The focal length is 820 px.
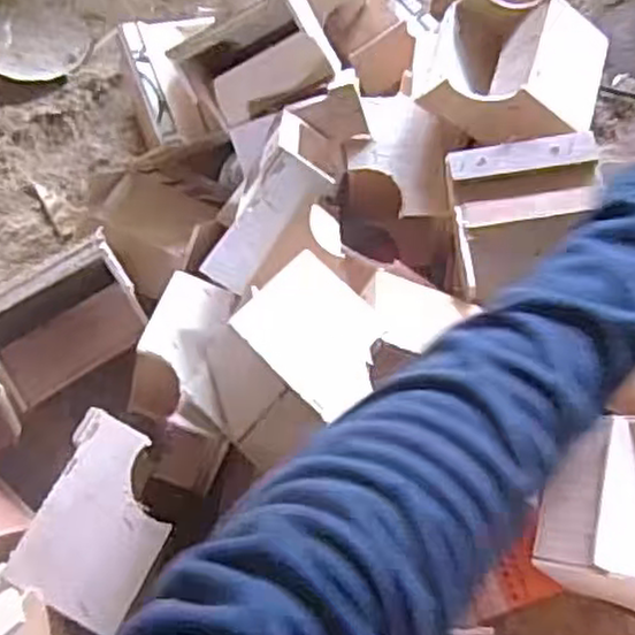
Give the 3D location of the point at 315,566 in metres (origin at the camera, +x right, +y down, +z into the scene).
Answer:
(0.000, 0.073, 0.257)

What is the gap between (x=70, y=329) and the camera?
1.924 feet

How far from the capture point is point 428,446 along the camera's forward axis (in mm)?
295

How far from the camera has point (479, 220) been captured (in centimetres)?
53.2

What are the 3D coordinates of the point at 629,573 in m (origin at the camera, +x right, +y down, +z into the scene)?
(0.180, 0.145, 0.491)

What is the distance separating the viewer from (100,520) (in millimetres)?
491

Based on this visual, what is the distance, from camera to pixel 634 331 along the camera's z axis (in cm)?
33.4

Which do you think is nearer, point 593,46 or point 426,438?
point 426,438

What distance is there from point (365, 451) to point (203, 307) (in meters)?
0.282

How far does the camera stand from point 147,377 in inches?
22.67

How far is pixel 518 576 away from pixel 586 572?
0.077m

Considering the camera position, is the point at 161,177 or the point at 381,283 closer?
the point at 381,283

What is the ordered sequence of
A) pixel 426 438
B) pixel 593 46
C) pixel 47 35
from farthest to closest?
pixel 47 35, pixel 593 46, pixel 426 438

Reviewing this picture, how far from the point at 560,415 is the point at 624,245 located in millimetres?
89

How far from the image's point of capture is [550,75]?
55.1 centimetres

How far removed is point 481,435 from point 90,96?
578 millimetres

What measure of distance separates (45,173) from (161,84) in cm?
16.7

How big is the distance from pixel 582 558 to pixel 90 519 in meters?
0.286

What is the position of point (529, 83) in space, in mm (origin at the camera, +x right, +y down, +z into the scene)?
(145, -160, 543)

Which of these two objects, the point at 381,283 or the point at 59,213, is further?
the point at 59,213

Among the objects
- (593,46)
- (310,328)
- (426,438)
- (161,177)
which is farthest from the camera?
(161,177)

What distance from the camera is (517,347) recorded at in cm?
31.9

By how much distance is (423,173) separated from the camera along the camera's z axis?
0.601 m
